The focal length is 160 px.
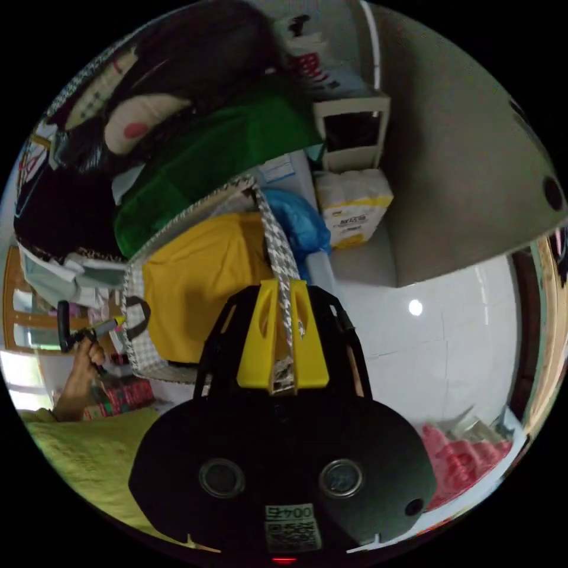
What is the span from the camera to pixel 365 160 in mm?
617

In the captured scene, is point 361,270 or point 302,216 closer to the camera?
point 302,216

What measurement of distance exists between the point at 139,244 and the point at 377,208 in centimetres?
102.0

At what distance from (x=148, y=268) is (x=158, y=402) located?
2131 millimetres

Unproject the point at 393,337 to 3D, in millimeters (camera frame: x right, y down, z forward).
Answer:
(789, 354, 1027)

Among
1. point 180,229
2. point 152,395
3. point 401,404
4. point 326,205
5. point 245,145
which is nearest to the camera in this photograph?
point 245,145

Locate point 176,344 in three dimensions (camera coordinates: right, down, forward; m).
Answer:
(-0.315, 0.160, 0.400)

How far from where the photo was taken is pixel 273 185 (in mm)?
449

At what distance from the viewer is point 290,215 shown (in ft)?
1.567

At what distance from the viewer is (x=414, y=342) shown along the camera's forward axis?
993 millimetres

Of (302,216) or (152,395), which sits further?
(152,395)

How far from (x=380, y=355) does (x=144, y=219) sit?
1.487 metres

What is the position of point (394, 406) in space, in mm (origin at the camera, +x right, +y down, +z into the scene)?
(890, 954, 963)

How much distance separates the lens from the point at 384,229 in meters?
1.113

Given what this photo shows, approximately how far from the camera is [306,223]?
496mm

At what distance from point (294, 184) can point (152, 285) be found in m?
0.554

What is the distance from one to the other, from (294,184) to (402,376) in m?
1.426

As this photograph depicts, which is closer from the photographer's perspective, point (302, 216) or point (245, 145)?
point (245, 145)

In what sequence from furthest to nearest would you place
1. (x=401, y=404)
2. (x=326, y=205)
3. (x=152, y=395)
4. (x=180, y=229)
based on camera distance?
(x=152, y=395), (x=401, y=404), (x=326, y=205), (x=180, y=229)

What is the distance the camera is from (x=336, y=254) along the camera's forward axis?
1.145 m

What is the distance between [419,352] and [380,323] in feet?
1.448

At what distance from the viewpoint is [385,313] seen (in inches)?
41.59

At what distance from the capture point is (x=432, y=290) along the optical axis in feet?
3.290
